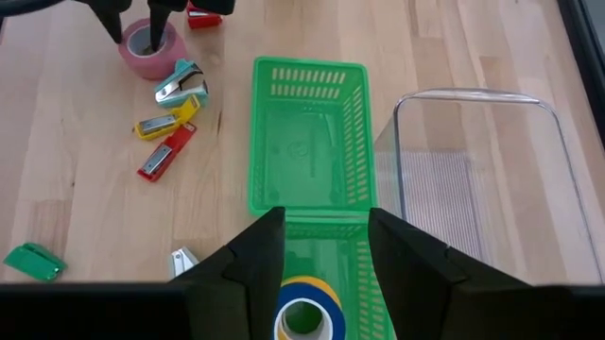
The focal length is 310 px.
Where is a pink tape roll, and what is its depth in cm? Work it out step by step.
Location: (152, 65)
Endpoints: (130, 25), (173, 69)
Apparent size = √((173 - 130)² + (69 - 25)²) = 62 px
Actual size ≈ 6.0 cm
Depth = focal length × actual size / apparent size = 310 × 6.0 / 62 = 30.0 cm
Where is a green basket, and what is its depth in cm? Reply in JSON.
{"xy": [312, 155], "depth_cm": 33.5}
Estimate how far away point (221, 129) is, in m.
0.329
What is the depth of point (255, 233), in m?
0.081
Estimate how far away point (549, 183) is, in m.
0.366
